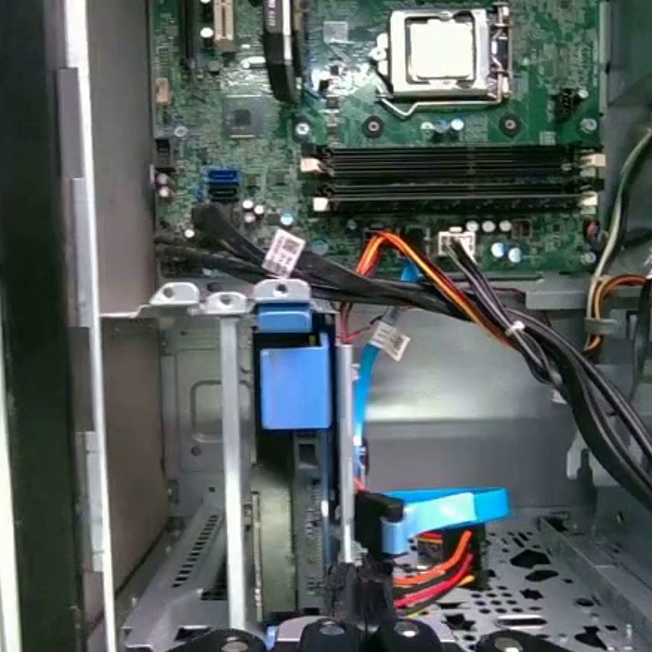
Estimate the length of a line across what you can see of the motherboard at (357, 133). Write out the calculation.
Real size: about 24.4 cm
Edges: (155, 133), (600, 133)
Size in the image = 600 - 155 = 445 px
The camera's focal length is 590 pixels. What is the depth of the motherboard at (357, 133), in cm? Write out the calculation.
Distance = focal length * real size / size in the image = 590 * 24.4 / 445 = 32.4 cm
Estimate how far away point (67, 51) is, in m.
0.170
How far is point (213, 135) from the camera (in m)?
0.318
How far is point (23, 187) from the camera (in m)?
0.166
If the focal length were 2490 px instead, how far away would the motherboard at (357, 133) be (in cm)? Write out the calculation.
Distance = focal length * real size / size in the image = 2490 * 24.4 / 445 = 136.5 cm
